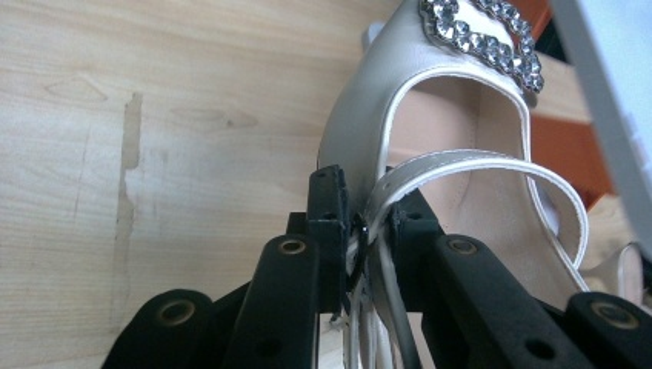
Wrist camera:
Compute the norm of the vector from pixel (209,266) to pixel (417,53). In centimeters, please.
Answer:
They're about 17.3 cm apart.
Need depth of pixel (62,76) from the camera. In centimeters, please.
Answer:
I'd say 20.6 cm.
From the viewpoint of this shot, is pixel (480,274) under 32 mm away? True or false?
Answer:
False
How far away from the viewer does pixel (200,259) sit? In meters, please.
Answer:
Maybe 0.212 m.
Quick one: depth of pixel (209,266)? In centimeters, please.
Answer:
Depth: 21.4 cm.
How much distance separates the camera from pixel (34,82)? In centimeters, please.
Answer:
About 19.8 cm from the camera.
